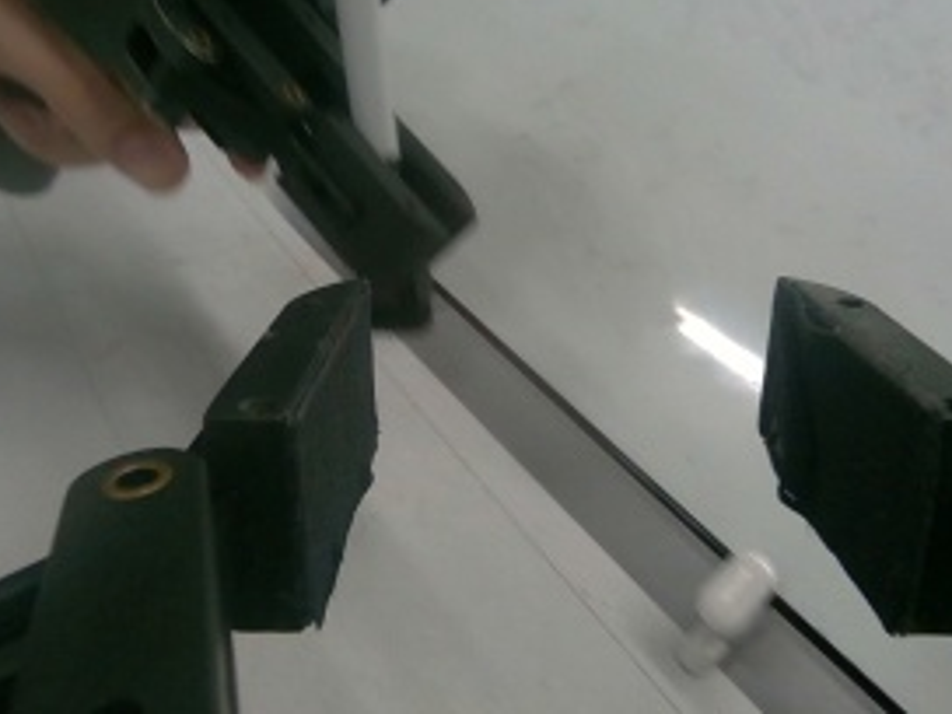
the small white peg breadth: 1.5 cm
